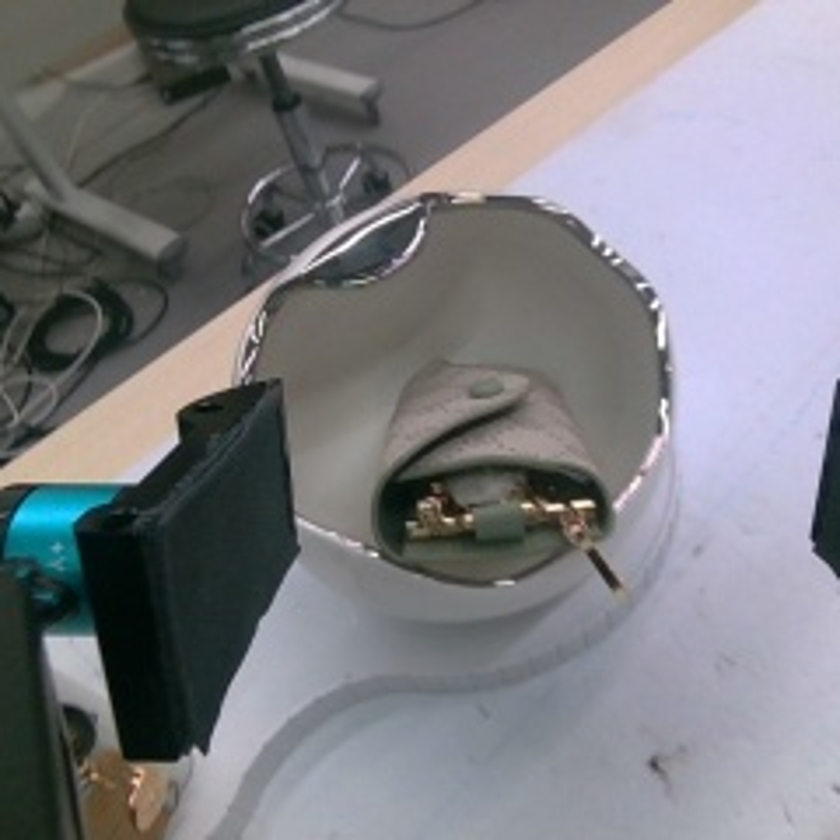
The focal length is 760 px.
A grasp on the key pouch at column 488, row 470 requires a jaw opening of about 5.4 centimetres.
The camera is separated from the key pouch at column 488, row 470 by 19.4 centimetres.
